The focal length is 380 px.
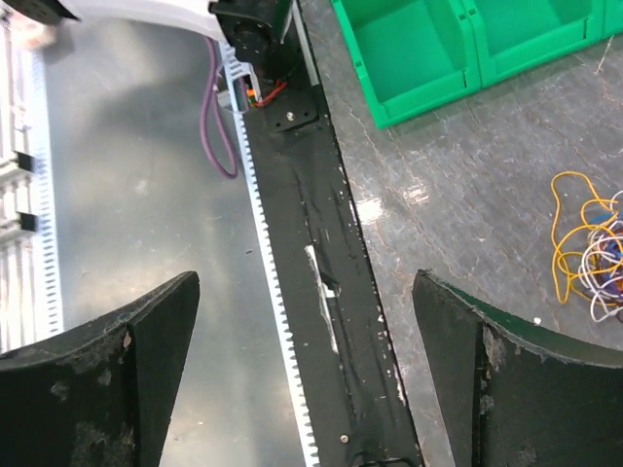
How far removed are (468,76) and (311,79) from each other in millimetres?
200

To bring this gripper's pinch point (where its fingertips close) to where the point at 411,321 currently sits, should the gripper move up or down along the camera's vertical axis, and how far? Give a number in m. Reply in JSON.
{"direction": "down", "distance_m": 0.079}

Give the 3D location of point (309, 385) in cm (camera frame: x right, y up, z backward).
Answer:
(-0.1, -17.6, -44.1)

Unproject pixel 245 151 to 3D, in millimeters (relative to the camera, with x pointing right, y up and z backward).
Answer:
(-87, 112, -517)

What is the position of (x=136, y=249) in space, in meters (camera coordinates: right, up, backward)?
(-0.248, -0.022, -0.544)

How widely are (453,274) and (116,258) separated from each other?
0.46 meters

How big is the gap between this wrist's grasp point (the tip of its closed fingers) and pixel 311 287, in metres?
0.31

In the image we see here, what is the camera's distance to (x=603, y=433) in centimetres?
5.8

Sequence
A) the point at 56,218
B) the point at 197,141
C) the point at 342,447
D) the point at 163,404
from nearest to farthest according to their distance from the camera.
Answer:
the point at 163,404
the point at 342,447
the point at 197,141
the point at 56,218

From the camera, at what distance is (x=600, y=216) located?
384 mm

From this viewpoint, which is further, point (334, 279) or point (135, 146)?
point (135, 146)

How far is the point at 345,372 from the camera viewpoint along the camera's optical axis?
43.3 cm

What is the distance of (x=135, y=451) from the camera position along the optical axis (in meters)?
0.10

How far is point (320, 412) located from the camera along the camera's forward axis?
0.43 m

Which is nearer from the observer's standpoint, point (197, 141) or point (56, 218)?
point (197, 141)

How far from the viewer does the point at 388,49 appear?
0.48 metres

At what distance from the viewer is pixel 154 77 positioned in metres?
0.59

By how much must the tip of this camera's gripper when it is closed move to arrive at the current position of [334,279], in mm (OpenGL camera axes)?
(31, -36, -304)

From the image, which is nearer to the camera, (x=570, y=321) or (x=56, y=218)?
(x=570, y=321)

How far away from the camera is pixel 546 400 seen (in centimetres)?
6.7

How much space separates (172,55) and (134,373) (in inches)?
23.80

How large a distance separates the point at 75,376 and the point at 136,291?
504mm

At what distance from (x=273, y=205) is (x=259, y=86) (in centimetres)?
16.8

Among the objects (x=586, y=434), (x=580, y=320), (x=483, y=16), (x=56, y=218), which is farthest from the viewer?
(x=56, y=218)

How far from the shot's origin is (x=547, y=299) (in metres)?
0.39

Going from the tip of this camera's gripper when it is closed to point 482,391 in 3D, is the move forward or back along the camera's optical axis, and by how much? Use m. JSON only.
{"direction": "back", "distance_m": 0.058}

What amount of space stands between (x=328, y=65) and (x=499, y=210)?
0.932ft
